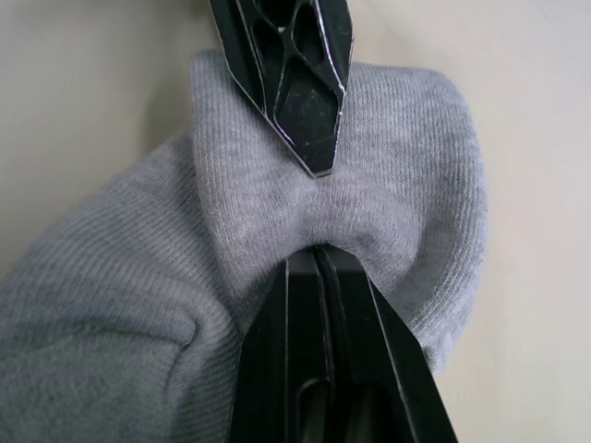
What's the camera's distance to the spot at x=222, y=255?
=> 7.8 cm
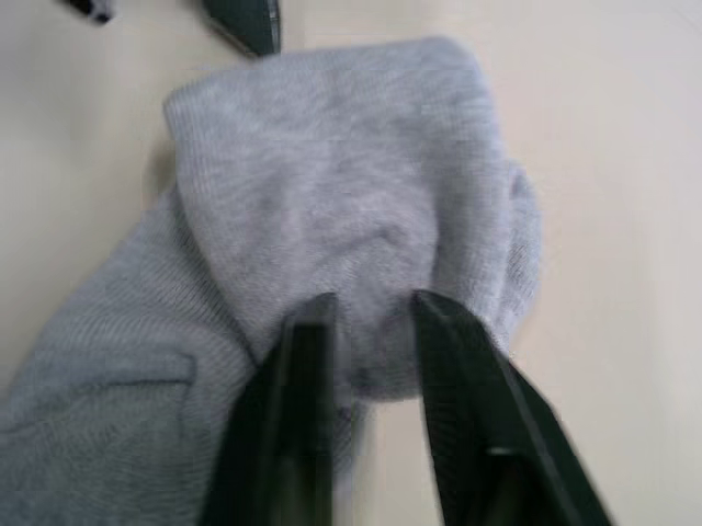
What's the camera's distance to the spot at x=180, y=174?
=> 10.1 cm
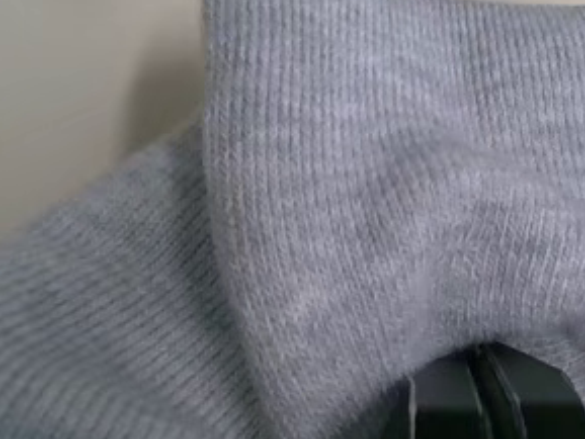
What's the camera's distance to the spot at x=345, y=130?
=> 8.5 cm
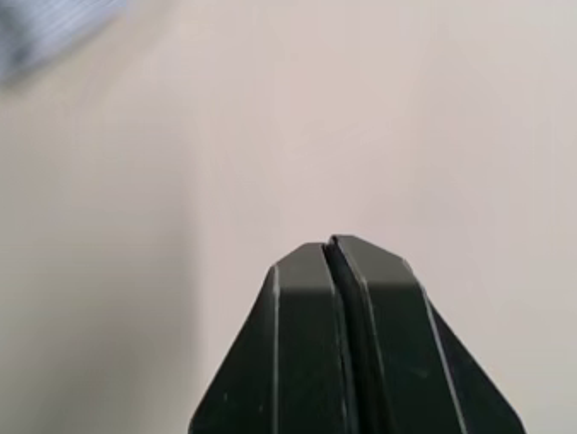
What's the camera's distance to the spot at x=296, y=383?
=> 6.5 cm
